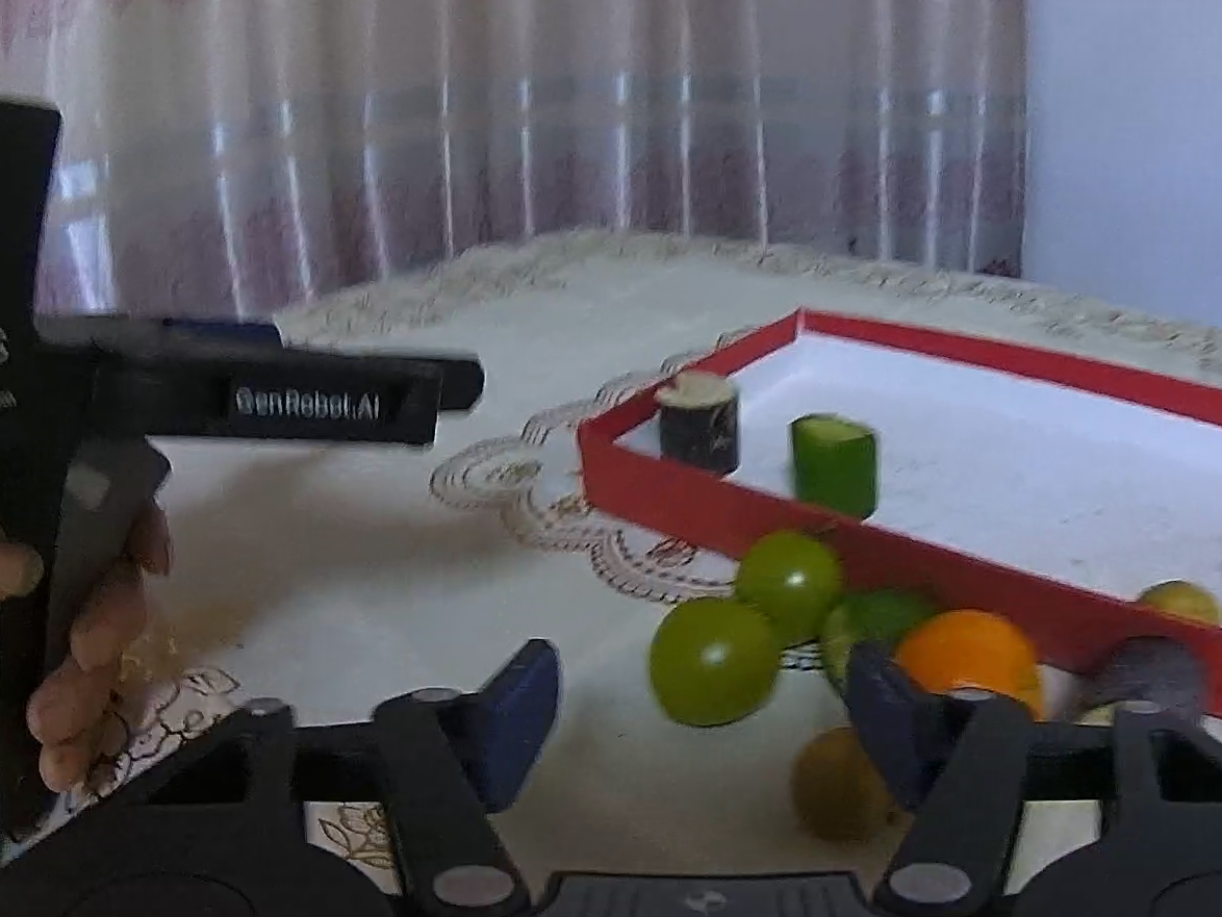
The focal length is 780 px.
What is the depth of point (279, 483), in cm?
33.5
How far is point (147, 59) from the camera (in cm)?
65.9
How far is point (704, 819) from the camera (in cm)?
17.8
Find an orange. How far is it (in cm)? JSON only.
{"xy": [967, 648], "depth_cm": 17.4}
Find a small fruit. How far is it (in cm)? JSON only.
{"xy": [712, 662], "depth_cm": 19.8}
